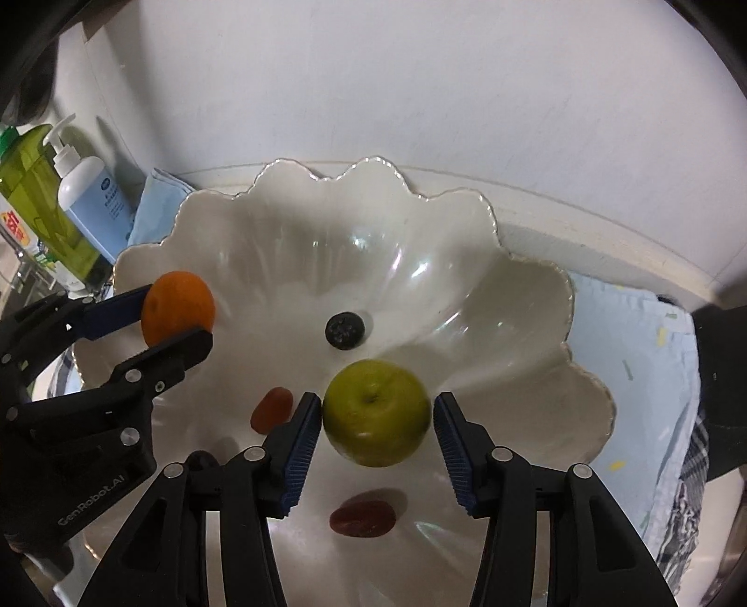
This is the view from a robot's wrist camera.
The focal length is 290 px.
Question: Camera distance of the orange at column 180, row 302 in cm? Use a full sentence.
Answer: The distance between the lens and the orange at column 180, row 302 is 11.4 centimetres.

Question: how far away is the green apple at column 377, row 405 from the camera in this shot
(Unit: cm) Use a full sentence.
Answer: The z-distance from the camera to the green apple at column 377, row 405 is 9.5 centimetres.

Question: How far should the jaws open to grab the green apple at column 377, row 405 in cm? Use a full sentence.
Answer: The real width of the green apple at column 377, row 405 is roughly 4.0 centimetres.

